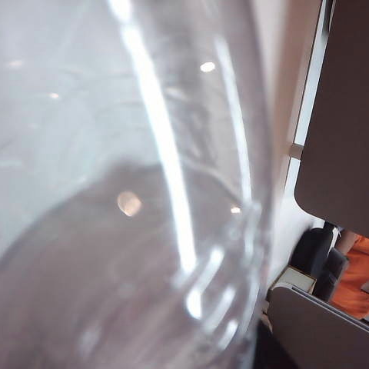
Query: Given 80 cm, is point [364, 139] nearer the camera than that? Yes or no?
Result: Yes
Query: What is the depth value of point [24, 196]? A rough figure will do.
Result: From the lens, point [24, 196] is about 20 cm away.
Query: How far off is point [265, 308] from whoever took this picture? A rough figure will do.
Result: By my estimate, point [265, 308] is 79 cm from the camera.
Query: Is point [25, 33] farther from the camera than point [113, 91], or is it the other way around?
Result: Between point [113, 91] and point [25, 33], the one that lies farther from the camera is point [113, 91].
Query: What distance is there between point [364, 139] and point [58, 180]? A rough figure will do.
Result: The distance from point [364, 139] to point [58, 180] is 41 cm.
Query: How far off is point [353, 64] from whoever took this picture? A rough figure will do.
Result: From where the picture was taken, point [353, 64] is about 44 cm away.
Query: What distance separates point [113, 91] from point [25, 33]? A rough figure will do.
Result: The distance separating point [113, 91] and point [25, 33] is roughly 6 cm.
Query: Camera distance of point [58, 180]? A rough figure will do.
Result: Point [58, 180] lies at roughly 21 cm from the camera.
